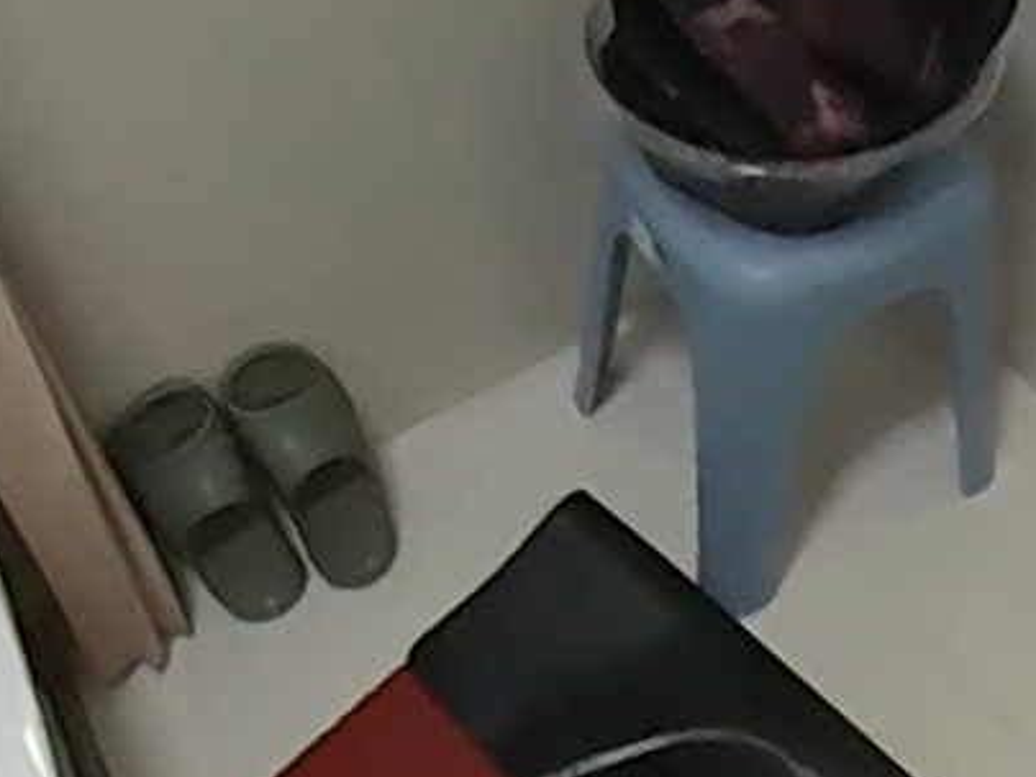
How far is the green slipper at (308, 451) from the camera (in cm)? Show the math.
Edge pixels: (251, 348), (382, 577)
Actual span across the line of sight ≈ 27.3 cm
Apparent span = √((382 - 251)² + (577 - 348)²) = 264 px
Focal length ≈ 1470 px
Depth = focal length × actual span / apparent span = 1470 × 27.3 / 264 = 152.0 cm
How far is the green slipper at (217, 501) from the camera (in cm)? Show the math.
Edge pixels: (143, 394), (272, 619)
Actual span across the line of sight ≈ 26.5 cm
Apparent span = √((272 - 143)² + (619 - 394)²) = 259 px
Depth = focal length × actual span / apparent span = 1470 × 26.5 / 259 = 150.4 cm
